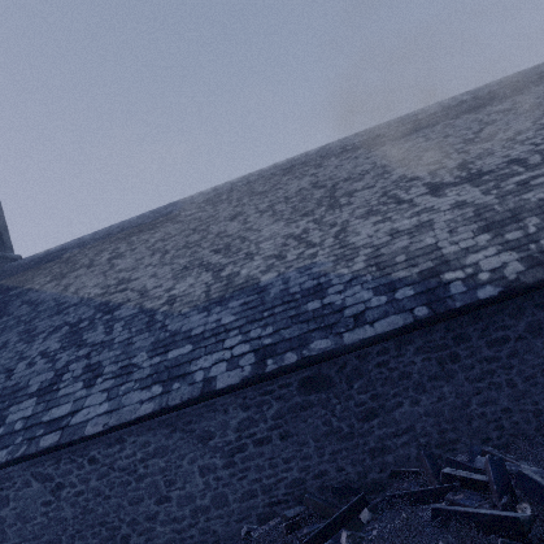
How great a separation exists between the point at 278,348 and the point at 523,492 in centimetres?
441

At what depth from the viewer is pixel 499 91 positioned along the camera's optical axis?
42.1ft

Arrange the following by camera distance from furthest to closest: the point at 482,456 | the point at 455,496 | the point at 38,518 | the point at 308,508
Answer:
the point at 38,518 > the point at 308,508 > the point at 482,456 > the point at 455,496

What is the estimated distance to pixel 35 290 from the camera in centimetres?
1397

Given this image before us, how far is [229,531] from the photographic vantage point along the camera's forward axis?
24.7 feet

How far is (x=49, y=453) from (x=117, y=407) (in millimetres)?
1611

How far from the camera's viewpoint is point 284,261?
9.82 m

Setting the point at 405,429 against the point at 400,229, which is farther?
the point at 400,229

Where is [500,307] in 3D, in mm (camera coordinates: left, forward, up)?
(-3974, 6762, -612)

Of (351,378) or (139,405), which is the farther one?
(139,405)

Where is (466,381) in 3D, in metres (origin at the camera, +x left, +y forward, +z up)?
(-3.37, 6.78, -1.89)

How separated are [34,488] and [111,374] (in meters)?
2.40

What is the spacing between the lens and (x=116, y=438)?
26.9ft

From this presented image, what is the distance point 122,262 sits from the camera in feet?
43.0

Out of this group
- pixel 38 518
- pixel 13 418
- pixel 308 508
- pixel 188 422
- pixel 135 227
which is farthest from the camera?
pixel 135 227

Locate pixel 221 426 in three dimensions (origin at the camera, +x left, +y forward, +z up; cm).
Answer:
(88, 773, -284)

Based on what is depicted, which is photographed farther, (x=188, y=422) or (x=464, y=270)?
(x=188, y=422)

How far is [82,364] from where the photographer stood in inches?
390

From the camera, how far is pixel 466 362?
22.3ft

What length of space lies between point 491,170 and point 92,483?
10814 mm

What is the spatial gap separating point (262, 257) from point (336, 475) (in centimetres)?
521

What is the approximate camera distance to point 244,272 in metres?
10.2

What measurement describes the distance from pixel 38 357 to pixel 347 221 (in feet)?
27.0
